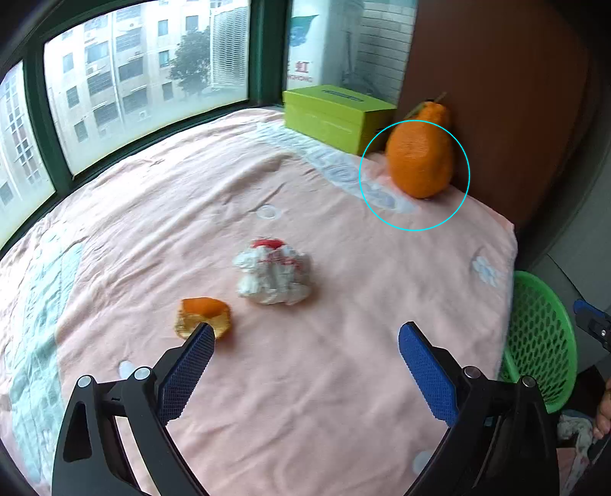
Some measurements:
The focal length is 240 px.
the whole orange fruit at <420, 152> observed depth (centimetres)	26
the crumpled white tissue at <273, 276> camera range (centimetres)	17
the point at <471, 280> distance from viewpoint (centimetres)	23
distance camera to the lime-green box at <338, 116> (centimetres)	35
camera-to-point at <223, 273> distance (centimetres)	22
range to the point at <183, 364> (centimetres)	8
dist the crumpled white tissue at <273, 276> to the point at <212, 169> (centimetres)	26
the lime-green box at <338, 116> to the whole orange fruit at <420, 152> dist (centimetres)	17
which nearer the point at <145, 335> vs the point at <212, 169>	point at <145, 335>
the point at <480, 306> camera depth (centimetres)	20
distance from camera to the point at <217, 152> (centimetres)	38
